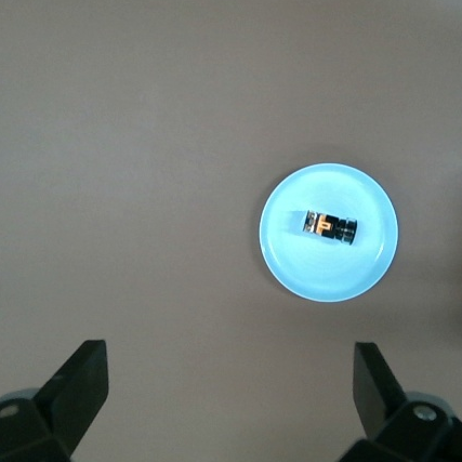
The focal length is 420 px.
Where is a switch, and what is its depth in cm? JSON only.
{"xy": [329, 226], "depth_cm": 54.5}
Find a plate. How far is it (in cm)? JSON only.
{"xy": [297, 268], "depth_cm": 57.5}
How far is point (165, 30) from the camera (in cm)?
57.6
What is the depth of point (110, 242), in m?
0.58
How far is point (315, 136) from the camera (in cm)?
57.9
